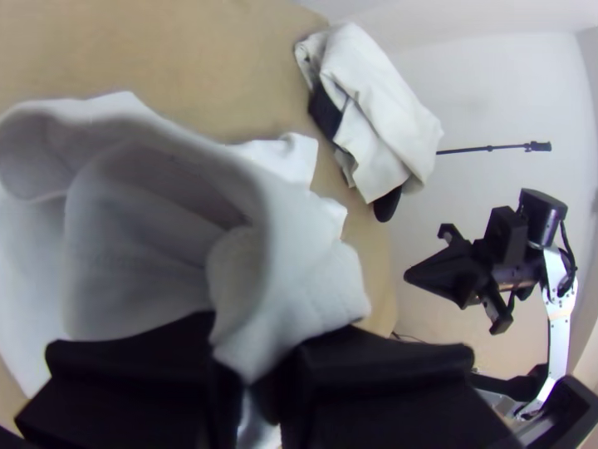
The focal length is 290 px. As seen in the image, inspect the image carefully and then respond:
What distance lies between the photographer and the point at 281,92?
0.34 m

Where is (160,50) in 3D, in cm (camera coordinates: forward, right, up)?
(20.0, -11.7, 15.8)

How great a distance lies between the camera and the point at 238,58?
0.921ft

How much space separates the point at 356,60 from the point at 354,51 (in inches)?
0.87

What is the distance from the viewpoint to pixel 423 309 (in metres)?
1.46

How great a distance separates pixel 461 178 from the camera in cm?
133.1

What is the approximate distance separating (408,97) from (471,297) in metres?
0.36

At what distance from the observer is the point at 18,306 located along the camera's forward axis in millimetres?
107

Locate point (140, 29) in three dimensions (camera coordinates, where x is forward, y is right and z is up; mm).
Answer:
(181, -132, 176)

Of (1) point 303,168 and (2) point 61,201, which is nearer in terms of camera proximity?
(2) point 61,201

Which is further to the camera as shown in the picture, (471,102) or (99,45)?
(471,102)

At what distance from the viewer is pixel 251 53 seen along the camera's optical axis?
11.76 inches

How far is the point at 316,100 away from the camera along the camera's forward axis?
383 millimetres

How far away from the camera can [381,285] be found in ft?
1.98

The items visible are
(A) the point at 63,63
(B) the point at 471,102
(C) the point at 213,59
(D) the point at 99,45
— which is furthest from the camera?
(B) the point at 471,102

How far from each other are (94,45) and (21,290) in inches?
7.46

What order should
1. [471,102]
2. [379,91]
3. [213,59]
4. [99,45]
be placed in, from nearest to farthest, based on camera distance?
[99,45]
[213,59]
[379,91]
[471,102]

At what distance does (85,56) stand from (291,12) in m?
0.37

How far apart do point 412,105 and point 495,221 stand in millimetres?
287

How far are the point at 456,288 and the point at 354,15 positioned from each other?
2.742 feet

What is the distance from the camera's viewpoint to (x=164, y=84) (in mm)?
206

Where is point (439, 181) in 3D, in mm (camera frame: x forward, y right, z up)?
(1389, 757, 226)

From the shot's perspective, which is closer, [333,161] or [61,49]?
[61,49]
